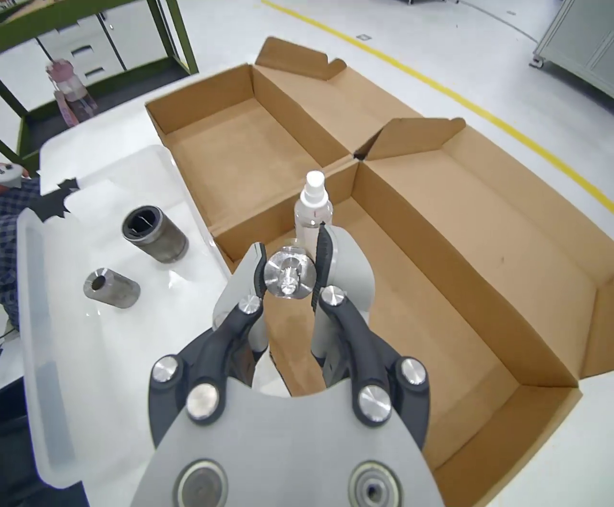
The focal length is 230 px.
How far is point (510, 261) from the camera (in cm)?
24.7
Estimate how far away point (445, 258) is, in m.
0.25
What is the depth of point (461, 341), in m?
0.25
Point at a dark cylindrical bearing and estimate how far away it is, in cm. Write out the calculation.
Pixel: (160, 233)
Opposite edges: (144, 251), (167, 217)
Size in the image = √((167 - 144)² + (251 - 217)²) = 41 px
Real size ≈ 5.0 cm
Distance from the camera = focal length · real size / size in the image = 230 · 5.0 / 41 = 28.0 cm
